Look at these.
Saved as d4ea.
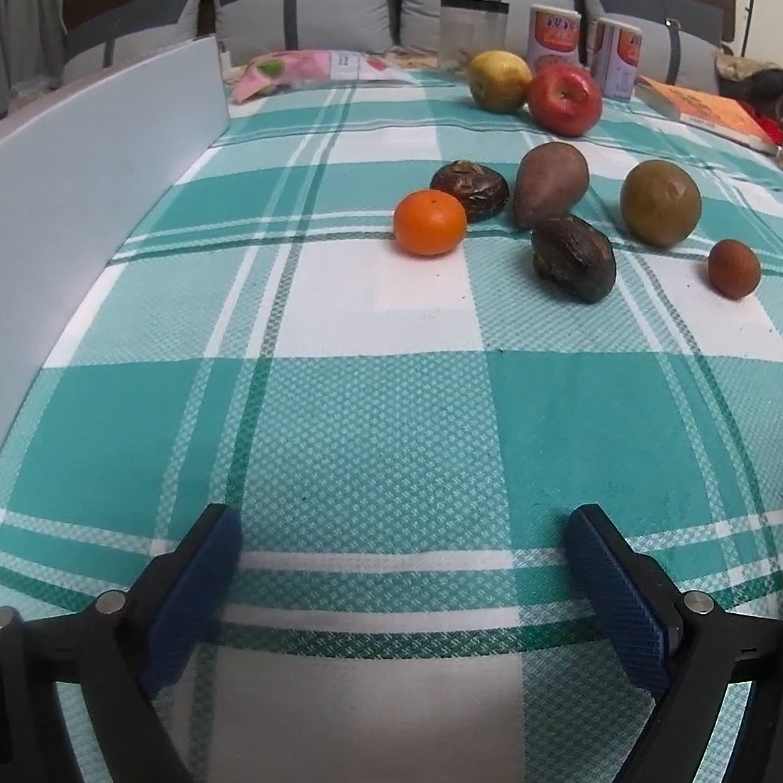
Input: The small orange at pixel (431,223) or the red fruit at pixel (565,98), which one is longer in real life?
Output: the red fruit
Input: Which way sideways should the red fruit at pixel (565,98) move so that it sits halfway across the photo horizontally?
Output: left
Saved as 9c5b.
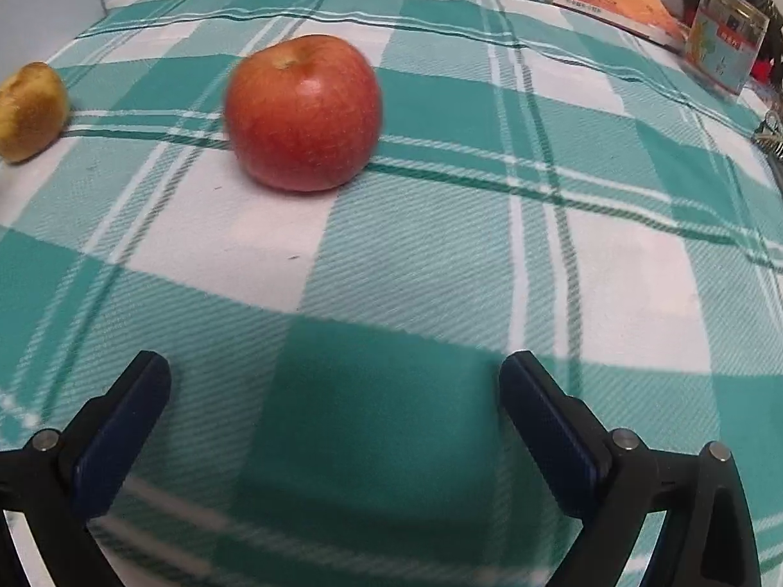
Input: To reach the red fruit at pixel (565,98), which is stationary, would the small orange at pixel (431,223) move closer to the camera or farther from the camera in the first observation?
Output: farther
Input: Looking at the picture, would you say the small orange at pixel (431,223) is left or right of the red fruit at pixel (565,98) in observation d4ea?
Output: left
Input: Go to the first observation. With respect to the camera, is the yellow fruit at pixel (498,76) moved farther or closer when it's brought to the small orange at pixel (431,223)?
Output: closer
